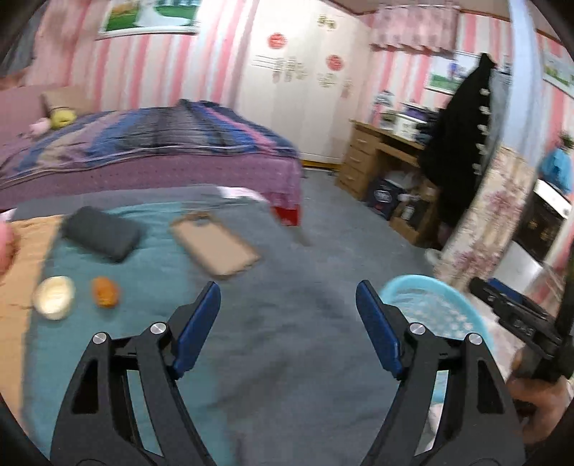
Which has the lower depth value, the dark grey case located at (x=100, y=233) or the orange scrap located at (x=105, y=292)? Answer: orange scrap
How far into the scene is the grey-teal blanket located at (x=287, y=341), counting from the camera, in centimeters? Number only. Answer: 21.1
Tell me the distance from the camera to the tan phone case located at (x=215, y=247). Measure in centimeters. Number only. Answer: 30.6
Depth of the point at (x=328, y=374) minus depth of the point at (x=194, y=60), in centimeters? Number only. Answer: -168.3
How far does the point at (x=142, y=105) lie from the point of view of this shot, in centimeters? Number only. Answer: 189.5
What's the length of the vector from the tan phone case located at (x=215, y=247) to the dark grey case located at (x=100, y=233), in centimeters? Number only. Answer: 18.9
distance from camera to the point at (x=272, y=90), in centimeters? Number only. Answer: 197.2
